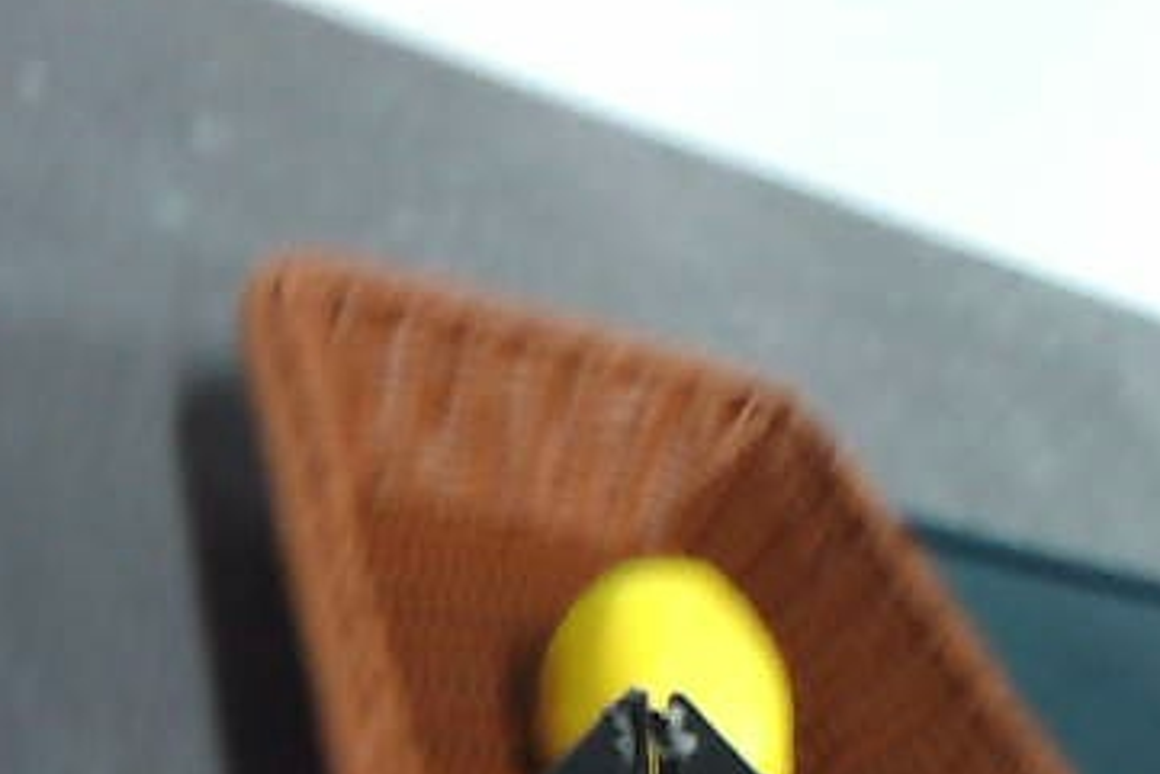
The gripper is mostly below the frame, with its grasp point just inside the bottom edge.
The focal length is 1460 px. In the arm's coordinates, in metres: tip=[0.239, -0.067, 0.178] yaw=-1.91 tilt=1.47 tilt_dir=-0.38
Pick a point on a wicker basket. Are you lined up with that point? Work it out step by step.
Wicker basket: at (445, 480)
Where the gripper would land if lowered vertically: below the image
Error right in the image ≈ -0.005 m
Error up in the image ≈ 0.269 m
Image right, in the arm's axes = (cos(yaw), sin(yaw)) = (cos(-1.91), sin(-1.91)) = (-0.333, -0.943)
Image up, in the arm's axes = (-sin(yaw), cos(yaw)) = (0.943, -0.333)
Move = error right · image right + error up · image up = -0.005 · (-0.333, -0.943) + 0.269 · (0.943, -0.333) = (0.255, -0.085) m
Target = tip + move = (0.239, -0.067) + (0.255, -0.085) = (0.494, -0.152) m
Length of the move = √(0.255² + (-0.085)²) = 0.269 m
Lined up (within 0.02 m)? 0.269 ≥ 0.02, so no
